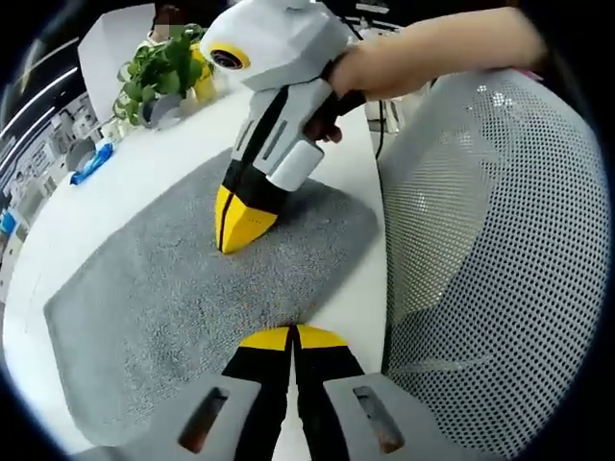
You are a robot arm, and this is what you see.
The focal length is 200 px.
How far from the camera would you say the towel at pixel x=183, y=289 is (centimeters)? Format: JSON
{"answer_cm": 12.8}
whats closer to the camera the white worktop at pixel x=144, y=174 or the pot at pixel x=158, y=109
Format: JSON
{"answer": "white worktop"}
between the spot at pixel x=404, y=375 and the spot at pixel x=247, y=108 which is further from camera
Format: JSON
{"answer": "spot at pixel x=247, y=108"}
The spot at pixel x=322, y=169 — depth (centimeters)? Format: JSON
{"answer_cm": 22.7}
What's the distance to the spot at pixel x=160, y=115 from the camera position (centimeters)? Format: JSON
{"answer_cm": 35.0}
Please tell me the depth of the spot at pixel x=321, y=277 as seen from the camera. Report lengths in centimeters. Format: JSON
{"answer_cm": 14.2}
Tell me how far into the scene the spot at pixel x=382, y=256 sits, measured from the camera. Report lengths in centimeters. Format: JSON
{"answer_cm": 15.7}
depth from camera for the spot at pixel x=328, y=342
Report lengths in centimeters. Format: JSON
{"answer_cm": 8.7}
